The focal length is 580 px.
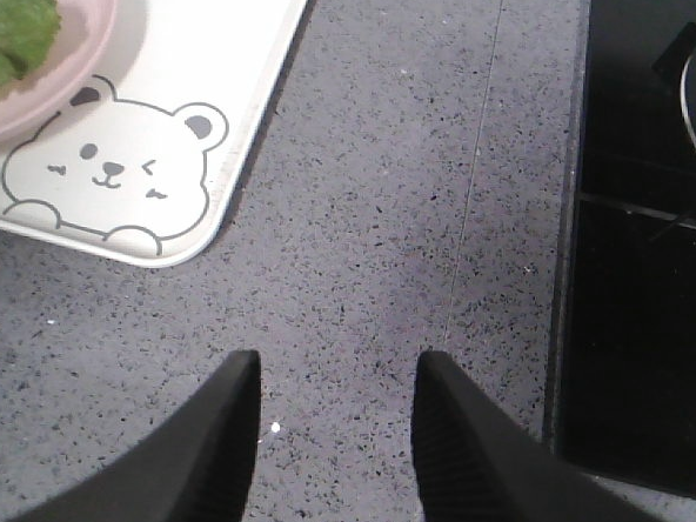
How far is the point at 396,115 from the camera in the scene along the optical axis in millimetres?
360

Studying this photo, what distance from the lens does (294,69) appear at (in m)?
0.368

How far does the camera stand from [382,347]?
0.301 meters

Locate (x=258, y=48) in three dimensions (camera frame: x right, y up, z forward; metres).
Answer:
(-0.057, 0.135, 0.369)

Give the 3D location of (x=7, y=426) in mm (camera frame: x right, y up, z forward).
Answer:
(-157, -77, 272)

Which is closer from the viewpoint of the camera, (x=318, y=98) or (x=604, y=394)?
(x=604, y=394)

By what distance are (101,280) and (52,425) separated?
74 millimetres

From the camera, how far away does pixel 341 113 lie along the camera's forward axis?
1.173 feet

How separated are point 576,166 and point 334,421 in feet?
0.689

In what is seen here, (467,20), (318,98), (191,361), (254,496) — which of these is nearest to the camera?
(254,496)

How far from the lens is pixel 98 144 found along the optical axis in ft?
1.088

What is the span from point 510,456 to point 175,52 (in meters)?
0.348

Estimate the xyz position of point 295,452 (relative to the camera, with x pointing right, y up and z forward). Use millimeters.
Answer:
(-25, -91, 278)

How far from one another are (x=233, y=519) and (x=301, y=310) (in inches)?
8.33

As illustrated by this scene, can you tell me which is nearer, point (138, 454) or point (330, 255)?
point (138, 454)

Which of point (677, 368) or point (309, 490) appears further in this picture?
point (677, 368)

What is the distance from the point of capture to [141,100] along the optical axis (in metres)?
0.345

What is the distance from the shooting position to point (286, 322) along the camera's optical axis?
30.2 cm

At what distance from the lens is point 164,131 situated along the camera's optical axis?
0.339m

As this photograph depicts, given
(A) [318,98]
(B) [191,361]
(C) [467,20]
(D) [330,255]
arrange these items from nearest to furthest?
(B) [191,361]
(D) [330,255]
(A) [318,98]
(C) [467,20]

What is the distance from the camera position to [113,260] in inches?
12.15

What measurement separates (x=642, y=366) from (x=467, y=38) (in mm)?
233

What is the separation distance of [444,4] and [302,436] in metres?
0.302
